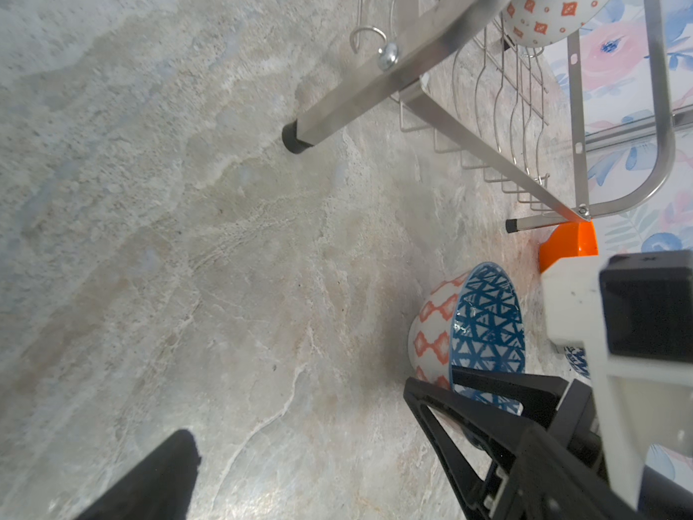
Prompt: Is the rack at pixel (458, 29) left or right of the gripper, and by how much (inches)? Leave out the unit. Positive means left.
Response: -1.3

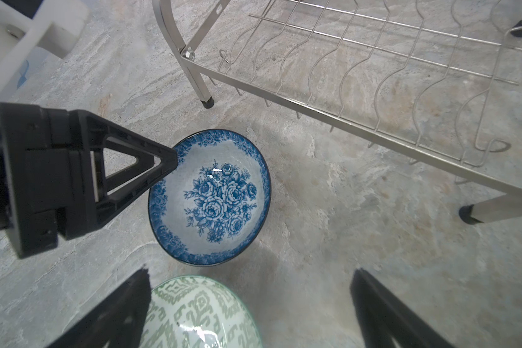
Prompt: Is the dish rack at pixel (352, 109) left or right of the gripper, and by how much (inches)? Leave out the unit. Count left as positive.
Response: -4.6

